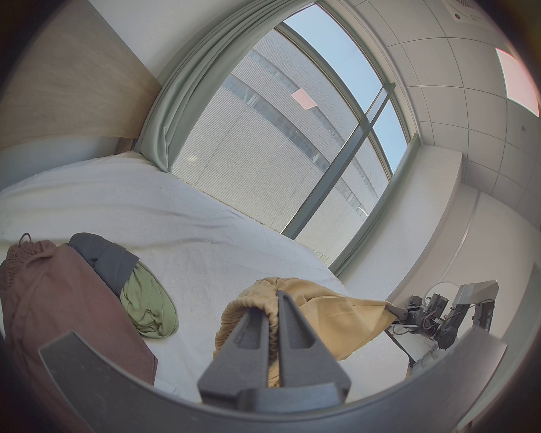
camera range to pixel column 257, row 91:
926 mm.
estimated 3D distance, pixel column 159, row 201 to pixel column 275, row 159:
990 mm.
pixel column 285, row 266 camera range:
790 mm.
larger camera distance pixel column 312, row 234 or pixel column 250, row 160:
Pixel column 312, row 234.
